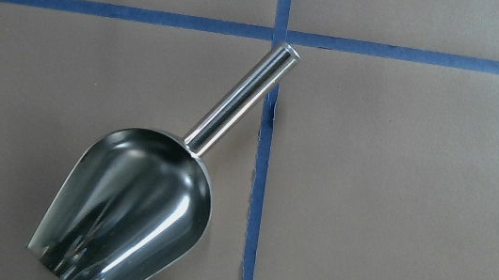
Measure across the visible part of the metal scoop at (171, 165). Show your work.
True size ≈ 23.1 cm
Opposite edges: (59, 278), (291, 47)
Apparent size = √((291 - 59)² + (278 - 47)²) = 327 px
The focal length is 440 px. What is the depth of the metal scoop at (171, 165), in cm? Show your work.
Distance = focal length × true size / apparent size = 440 × 23.1 / 327 = 31.1 cm
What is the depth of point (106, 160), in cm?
29.7
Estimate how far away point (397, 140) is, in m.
0.344
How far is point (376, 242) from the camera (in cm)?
34.6
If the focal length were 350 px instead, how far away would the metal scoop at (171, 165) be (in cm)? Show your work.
Distance = focal length × true size / apparent size = 350 × 23.1 / 327 = 24.7 cm
